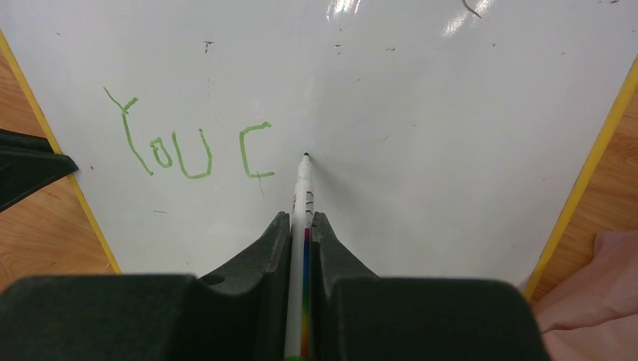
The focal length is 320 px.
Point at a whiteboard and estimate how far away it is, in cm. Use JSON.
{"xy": [442, 104], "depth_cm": 17.2}
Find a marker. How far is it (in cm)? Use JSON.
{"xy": [298, 346], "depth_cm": 9.3}
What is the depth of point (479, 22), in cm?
15.1
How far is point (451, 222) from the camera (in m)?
0.210
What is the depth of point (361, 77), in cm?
17.2
